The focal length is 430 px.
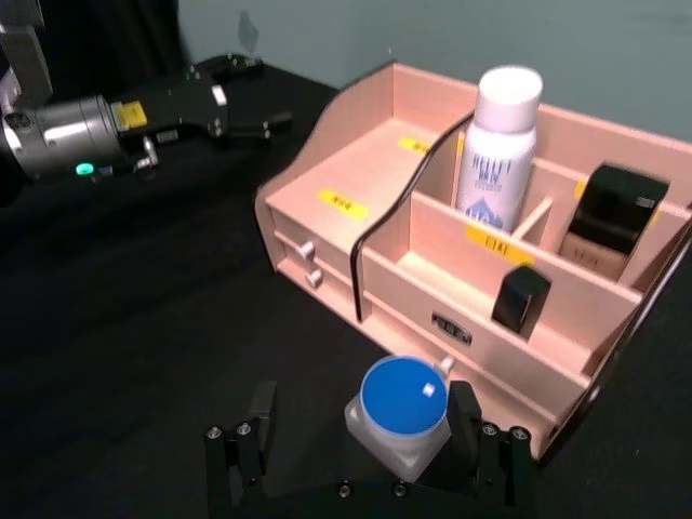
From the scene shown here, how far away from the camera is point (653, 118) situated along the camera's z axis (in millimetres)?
406

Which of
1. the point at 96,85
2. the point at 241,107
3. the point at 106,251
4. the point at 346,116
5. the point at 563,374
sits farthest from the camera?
the point at 96,85

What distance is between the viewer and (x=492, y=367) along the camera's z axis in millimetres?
267

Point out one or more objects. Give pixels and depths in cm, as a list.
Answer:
- round blue lid (402,397): 26.2 cm

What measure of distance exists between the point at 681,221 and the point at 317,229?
0.767 ft

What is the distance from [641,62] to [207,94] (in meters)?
0.399

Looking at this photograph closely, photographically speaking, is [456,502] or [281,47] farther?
[281,47]

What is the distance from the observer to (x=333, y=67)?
0.674m

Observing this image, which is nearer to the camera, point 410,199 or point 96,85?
point 410,199

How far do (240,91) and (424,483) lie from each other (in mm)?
652

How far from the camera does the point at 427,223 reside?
12.54 inches

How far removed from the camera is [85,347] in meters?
0.375

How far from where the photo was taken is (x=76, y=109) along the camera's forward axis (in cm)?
34.3

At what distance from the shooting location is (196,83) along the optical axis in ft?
1.275

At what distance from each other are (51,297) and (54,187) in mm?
212

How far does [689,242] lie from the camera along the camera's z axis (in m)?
0.222

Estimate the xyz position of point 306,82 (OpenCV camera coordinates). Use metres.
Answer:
(-0.062, -0.297, 0.711)

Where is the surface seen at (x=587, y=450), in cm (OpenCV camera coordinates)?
(16.2, 12.6, 27.9)
